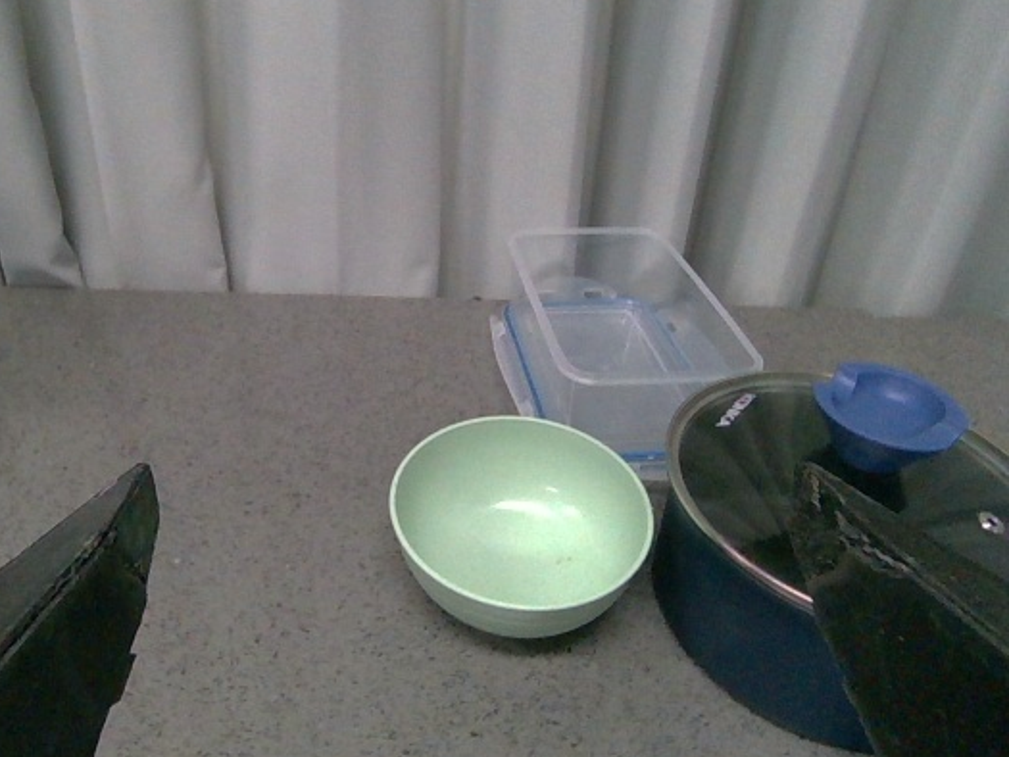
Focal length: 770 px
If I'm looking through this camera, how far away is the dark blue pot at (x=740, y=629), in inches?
13.2 inches.

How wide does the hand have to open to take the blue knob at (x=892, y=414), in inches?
2.0 inches.

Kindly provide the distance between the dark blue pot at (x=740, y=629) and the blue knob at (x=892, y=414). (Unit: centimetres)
11.6 centimetres.

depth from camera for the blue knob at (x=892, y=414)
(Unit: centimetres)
33.3 centimetres.

